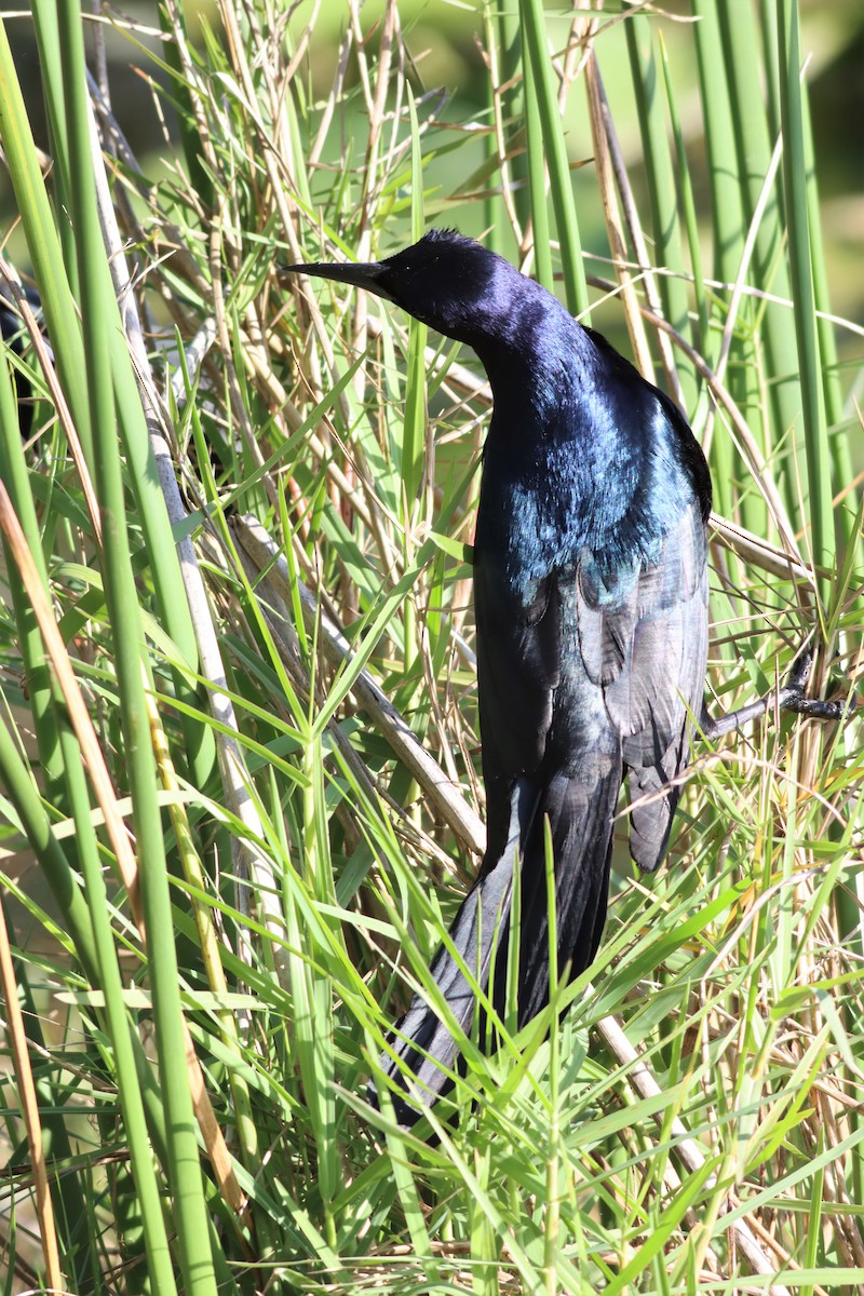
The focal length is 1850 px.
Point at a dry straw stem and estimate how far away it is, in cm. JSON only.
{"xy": [194, 582], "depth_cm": 67.4}
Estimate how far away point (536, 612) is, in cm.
76.1
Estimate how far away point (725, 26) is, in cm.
79.7
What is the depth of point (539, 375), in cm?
80.2
